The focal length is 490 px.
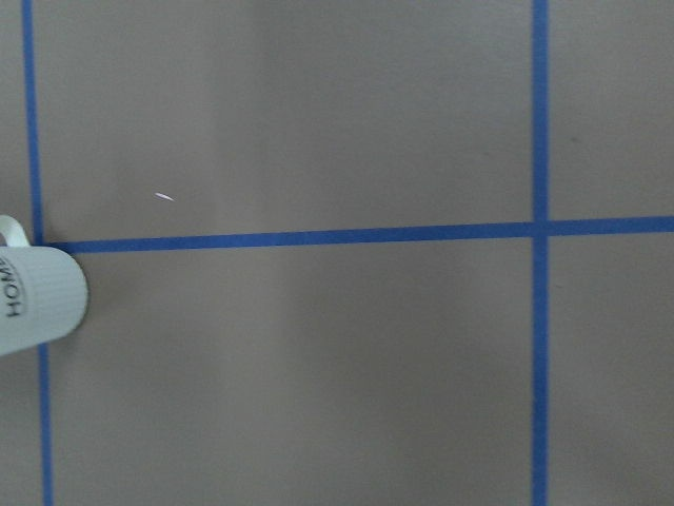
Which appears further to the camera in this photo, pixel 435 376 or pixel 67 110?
pixel 67 110

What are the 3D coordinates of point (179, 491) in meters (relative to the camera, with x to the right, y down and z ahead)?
(-0.125, 0.189, 0.383)

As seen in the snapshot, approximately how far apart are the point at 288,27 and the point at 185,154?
120 millimetres

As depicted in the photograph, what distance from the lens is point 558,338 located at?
0.318 m

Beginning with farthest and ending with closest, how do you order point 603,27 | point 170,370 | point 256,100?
point 170,370 > point 256,100 > point 603,27

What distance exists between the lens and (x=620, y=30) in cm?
30.3

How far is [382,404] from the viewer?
34.5 cm

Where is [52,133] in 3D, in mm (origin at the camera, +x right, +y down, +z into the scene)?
(-234, -96, 397)

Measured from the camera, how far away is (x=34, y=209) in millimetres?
404

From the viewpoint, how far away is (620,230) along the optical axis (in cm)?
30.8

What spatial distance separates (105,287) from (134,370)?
0.070 metres

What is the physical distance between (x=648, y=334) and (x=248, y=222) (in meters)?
0.278

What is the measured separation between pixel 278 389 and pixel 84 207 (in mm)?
214

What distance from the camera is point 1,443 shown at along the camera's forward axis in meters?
0.419

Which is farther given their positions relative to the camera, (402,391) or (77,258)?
(77,258)

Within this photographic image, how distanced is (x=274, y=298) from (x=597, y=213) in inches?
8.91

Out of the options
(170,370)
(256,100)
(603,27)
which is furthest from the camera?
(170,370)

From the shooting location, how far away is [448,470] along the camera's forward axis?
33.6 centimetres

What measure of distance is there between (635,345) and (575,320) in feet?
0.126

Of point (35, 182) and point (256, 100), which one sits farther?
point (35, 182)

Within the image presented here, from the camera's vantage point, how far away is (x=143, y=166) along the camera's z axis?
38.0 centimetres

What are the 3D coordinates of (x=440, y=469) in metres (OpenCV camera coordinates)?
(0.071, 0.151, 0.337)

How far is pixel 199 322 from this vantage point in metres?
0.374
